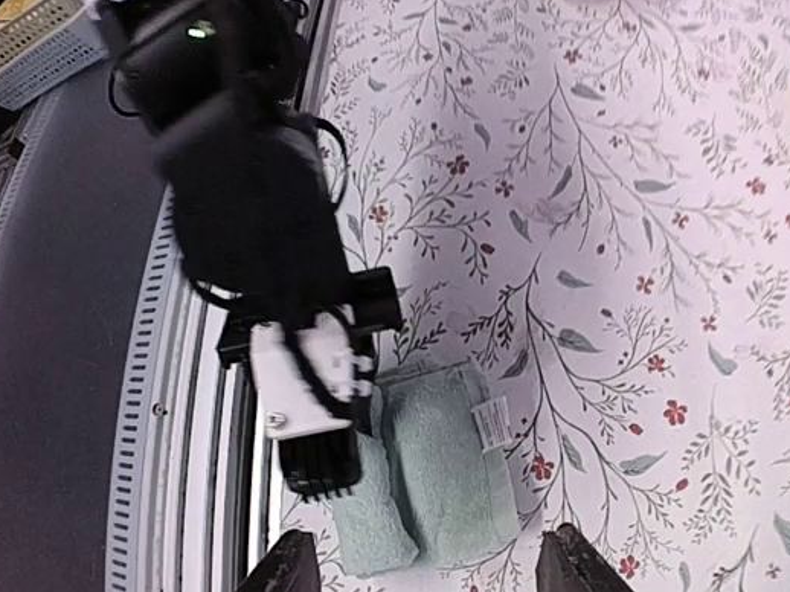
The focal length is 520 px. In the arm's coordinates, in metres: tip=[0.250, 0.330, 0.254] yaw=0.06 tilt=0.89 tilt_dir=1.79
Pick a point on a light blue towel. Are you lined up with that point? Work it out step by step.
Light blue towel: at (447, 493)
Spot straight below the gripper: (500, 521)
Error right in the image ≈ -0.032 m
Error up in the image ≈ 0.020 m
Image right, in the arm's axes = (cos(yaw), sin(yaw)) = (cos(0.06), sin(0.06)) = (0.998, 0.060)
Image up, in the arm's axes = (-sin(yaw), cos(yaw)) = (-0.060, 0.998)
Move = error right * image right + error up * image up = -0.032 * (0.998, 0.060) + 0.020 * (-0.060, 0.998) = (-0.033, 0.018) m
Goal = tip + move = (0.250, 0.330) + (-0.033, 0.018) = (0.217, 0.348) m
Length of the move = sqrt((-0.033)^2 + 0.018^2) = 0.038 m
Lined up (within 0.02 m)? 0.038 >= 0.02, so no
